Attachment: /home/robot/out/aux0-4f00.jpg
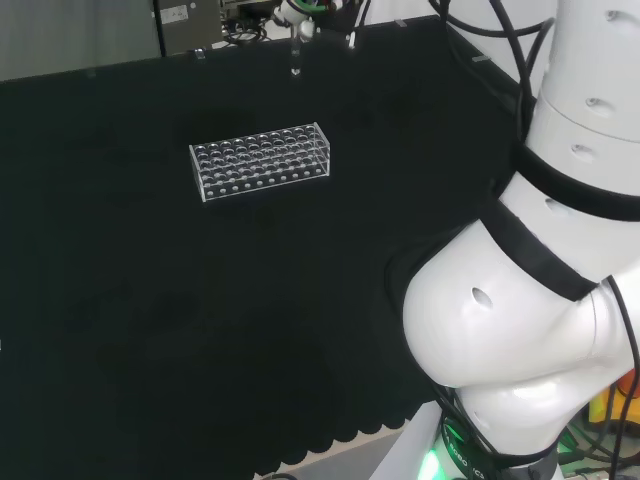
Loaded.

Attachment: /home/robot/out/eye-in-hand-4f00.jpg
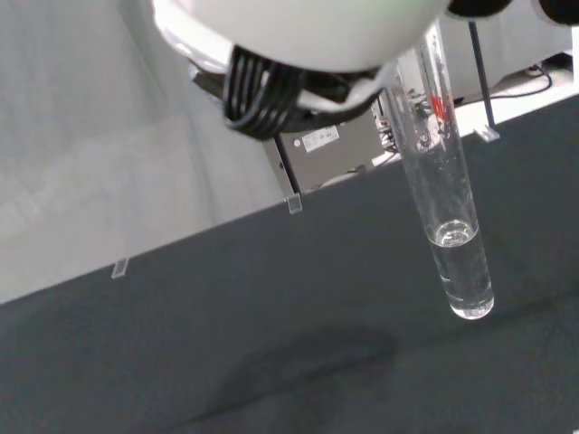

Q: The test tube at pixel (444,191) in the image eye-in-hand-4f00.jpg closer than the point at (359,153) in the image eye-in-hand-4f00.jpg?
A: Yes
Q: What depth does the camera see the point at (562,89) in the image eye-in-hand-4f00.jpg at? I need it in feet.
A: 7.7
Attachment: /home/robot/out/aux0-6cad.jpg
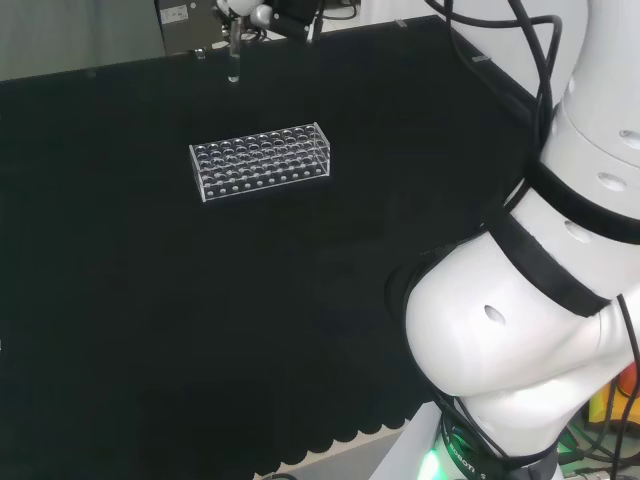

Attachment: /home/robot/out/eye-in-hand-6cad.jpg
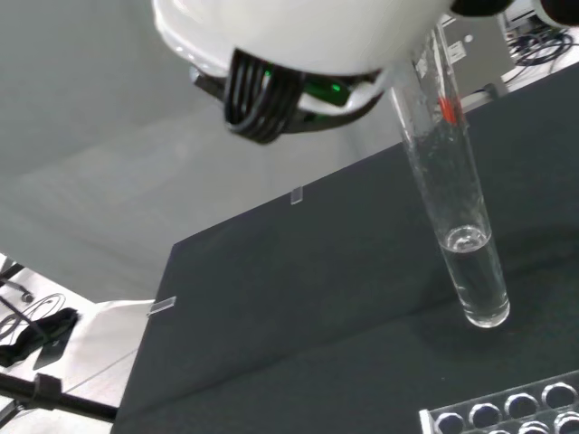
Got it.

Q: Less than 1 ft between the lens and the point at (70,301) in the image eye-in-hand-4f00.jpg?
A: No
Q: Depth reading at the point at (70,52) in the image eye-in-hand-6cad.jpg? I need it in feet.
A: 4.3
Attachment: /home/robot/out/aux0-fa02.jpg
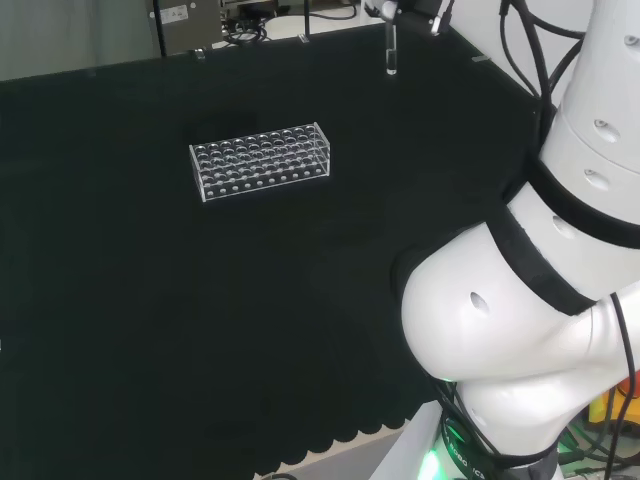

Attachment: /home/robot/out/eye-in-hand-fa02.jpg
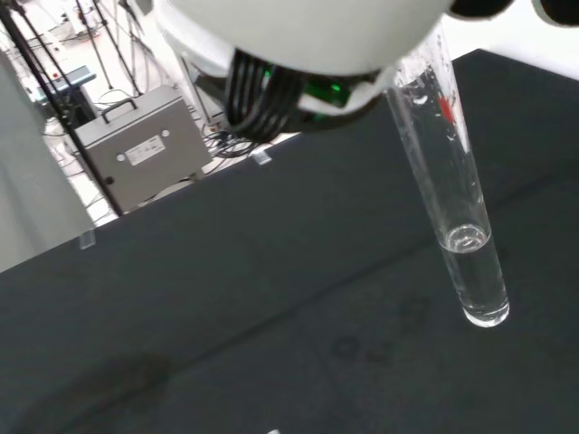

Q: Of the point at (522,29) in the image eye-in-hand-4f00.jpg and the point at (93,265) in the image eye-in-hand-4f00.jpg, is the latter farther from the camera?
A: No
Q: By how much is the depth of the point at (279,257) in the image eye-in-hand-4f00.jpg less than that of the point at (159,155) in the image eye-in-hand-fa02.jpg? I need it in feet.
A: 4.7
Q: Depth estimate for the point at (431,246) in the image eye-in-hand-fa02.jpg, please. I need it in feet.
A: 1.9
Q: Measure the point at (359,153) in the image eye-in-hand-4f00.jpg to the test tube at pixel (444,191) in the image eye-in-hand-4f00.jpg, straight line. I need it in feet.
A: 6.0
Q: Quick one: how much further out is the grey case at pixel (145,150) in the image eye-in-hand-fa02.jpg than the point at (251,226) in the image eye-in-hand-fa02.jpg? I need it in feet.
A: 4.5
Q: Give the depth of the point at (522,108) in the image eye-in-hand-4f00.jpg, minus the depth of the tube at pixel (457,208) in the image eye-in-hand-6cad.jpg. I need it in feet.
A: 6.4
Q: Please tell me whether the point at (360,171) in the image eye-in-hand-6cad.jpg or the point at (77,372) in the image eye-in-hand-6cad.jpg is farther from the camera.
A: point at (77,372) in the image eye-in-hand-6cad.jpg
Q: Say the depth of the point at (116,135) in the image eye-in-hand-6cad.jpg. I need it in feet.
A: 4.9
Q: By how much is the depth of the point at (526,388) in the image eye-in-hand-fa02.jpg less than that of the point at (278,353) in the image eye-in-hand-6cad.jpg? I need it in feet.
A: 0.6
